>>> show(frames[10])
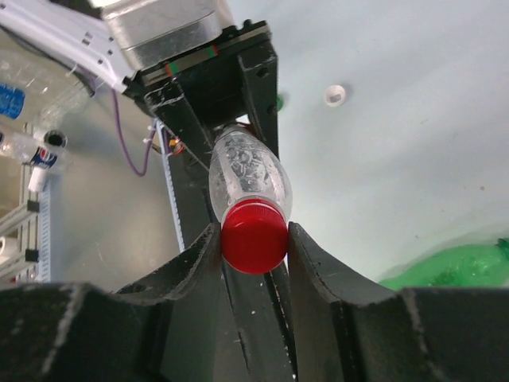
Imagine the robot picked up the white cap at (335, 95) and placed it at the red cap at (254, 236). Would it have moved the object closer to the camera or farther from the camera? Closer.
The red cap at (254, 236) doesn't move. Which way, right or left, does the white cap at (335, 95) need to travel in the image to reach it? Left.
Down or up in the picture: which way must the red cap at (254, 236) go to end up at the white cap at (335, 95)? Up.
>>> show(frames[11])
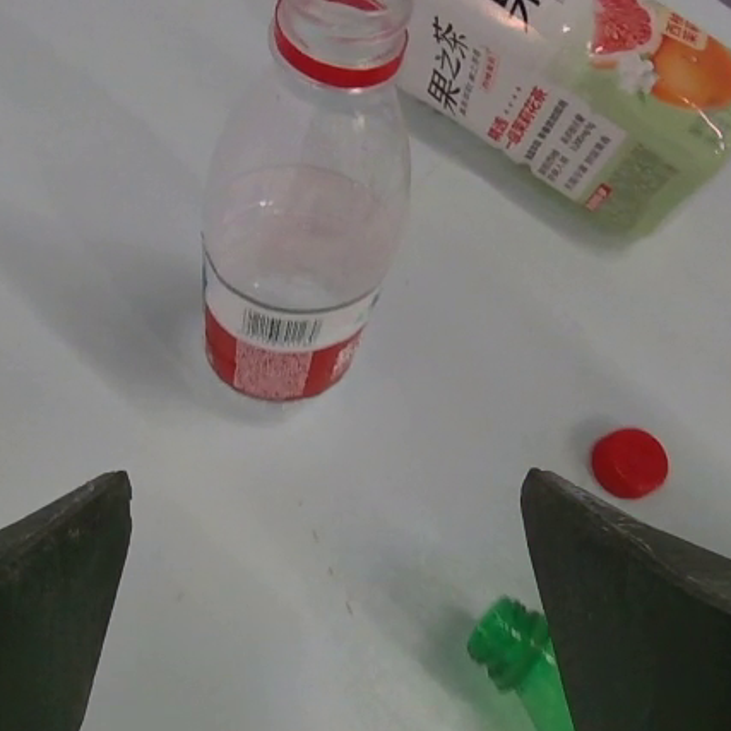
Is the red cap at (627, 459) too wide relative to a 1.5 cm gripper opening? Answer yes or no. Yes.
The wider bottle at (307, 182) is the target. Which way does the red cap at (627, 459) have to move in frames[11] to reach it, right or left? Left.
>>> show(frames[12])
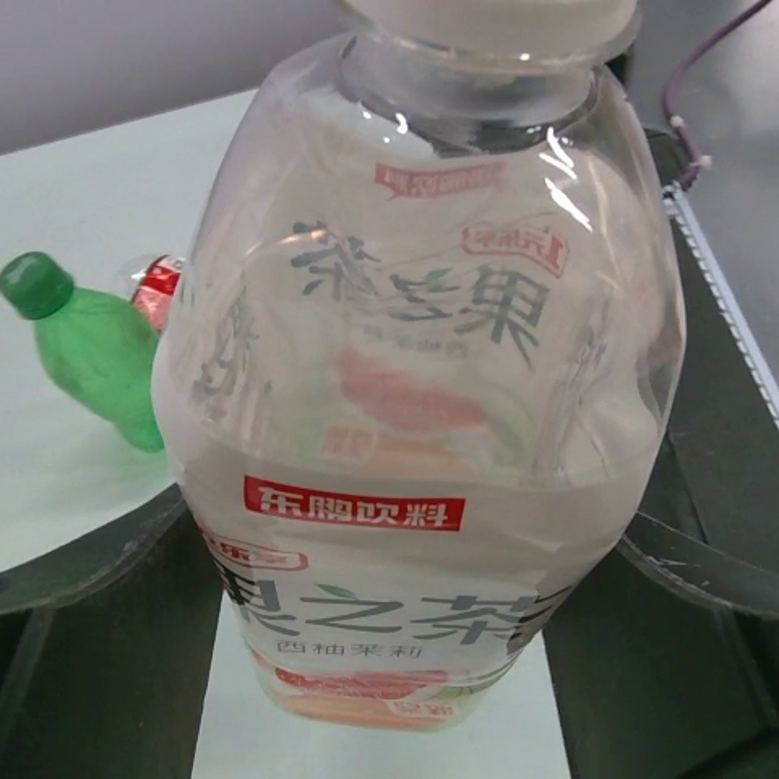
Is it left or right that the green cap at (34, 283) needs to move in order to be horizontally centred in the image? Right.
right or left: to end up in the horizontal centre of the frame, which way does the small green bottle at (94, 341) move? Right.
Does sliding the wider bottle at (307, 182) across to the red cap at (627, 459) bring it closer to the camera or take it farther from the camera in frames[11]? Farther.
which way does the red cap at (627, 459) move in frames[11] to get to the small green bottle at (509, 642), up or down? Down.
